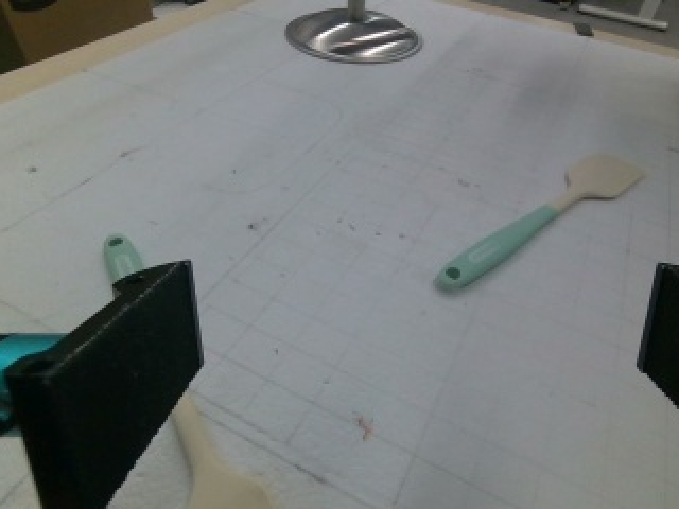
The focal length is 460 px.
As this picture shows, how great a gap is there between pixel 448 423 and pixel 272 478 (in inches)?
2.93

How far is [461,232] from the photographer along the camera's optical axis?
10.96 inches

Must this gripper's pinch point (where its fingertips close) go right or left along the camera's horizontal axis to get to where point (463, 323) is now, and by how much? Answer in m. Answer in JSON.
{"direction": "right", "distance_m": 0.045}

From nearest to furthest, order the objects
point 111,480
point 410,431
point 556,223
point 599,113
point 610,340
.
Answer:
point 111,480
point 410,431
point 610,340
point 556,223
point 599,113

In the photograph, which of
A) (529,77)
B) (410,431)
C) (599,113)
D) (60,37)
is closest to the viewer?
(410,431)

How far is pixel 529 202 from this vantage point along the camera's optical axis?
0.302 meters

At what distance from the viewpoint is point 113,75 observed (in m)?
0.410

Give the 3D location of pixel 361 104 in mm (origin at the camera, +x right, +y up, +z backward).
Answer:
(20, 127, -390)

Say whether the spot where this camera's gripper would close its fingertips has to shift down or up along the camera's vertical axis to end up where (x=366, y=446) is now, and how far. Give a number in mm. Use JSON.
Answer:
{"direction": "down", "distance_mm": 70}

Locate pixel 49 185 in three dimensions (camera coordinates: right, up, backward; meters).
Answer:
(-0.180, 0.043, -0.300)

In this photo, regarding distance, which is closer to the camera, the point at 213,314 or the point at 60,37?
the point at 213,314

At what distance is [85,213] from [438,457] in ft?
0.780

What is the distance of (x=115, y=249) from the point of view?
0.256m

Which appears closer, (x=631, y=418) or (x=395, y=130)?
(x=631, y=418)

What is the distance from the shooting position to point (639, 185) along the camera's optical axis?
320 mm

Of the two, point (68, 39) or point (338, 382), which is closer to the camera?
point (338, 382)

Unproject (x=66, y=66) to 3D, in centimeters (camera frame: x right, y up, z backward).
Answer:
(-24.0, 16.7, -42.5)

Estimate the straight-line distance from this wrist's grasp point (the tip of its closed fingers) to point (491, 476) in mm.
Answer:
111

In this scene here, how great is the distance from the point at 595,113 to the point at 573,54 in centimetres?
14.9

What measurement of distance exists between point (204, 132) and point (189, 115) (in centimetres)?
3.0

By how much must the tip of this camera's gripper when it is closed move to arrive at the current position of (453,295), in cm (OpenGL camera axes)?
(4.3, -1.5, -13.0)

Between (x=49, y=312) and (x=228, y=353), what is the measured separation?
0.090 metres

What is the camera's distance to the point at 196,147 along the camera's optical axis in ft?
1.100

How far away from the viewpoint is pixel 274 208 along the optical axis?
0.950 ft

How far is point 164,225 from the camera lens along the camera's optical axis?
275mm

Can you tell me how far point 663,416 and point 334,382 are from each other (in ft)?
0.485

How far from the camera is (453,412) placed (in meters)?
0.195
